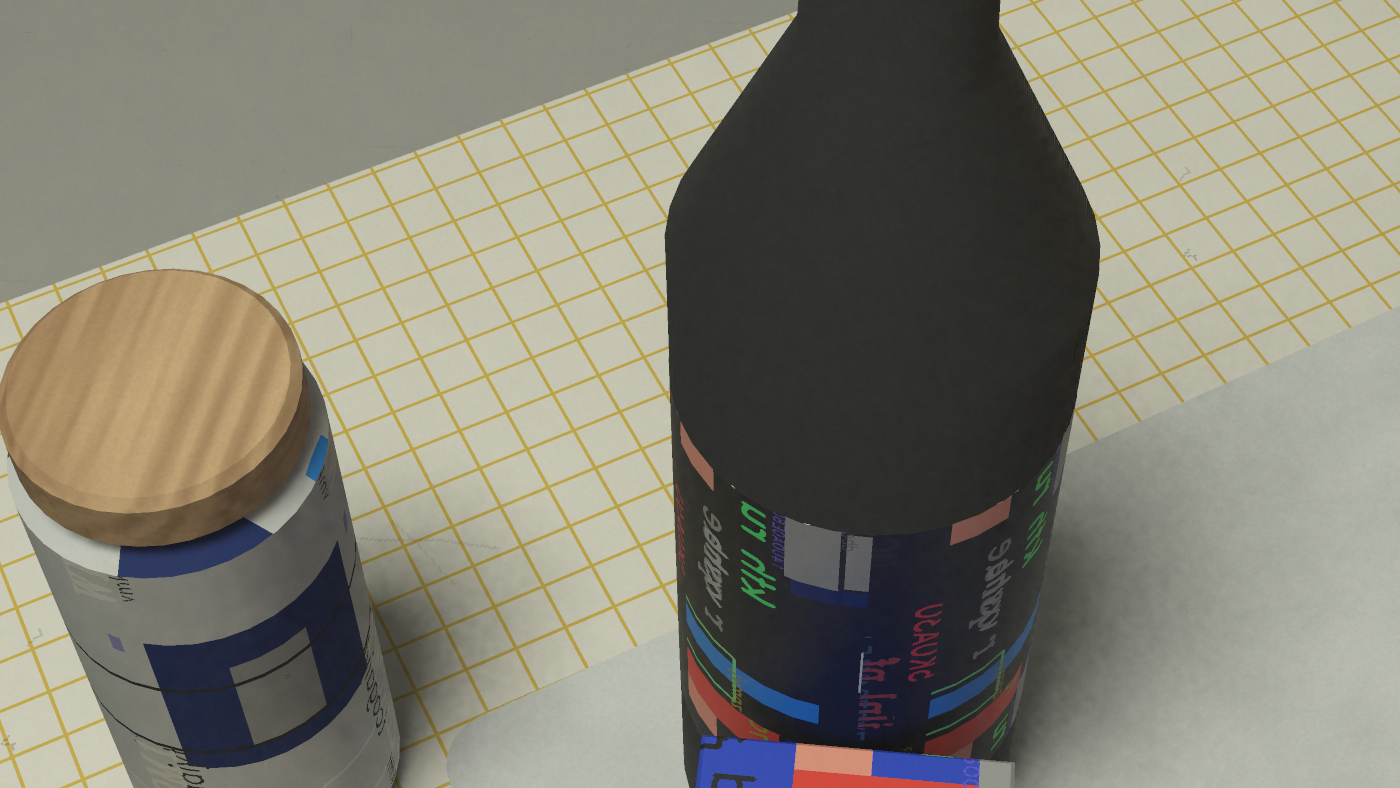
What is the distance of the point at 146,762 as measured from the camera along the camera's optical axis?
53.0cm

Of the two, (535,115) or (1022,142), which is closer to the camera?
(1022,142)

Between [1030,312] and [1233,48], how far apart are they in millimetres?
331

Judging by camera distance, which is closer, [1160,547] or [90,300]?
[90,300]

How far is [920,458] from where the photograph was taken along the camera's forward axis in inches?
16.78

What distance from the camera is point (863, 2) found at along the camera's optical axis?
1.222ft

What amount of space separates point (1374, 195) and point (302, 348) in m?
0.294

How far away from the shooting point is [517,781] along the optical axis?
584 millimetres

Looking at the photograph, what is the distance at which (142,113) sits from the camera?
196.0cm

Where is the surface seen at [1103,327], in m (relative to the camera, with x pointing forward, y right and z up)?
(0.661, 0.106, 0.018)

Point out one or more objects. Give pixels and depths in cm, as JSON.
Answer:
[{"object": "jar", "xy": [199, 536], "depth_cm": 45.9}]

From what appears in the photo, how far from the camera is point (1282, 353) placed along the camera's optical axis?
65.5 cm

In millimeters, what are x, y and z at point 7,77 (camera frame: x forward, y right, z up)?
(1985, -548, 250)

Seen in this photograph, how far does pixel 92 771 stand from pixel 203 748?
8.3 cm

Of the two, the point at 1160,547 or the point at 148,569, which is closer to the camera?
the point at 148,569

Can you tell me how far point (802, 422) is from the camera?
422 millimetres

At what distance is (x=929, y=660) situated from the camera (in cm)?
48.4
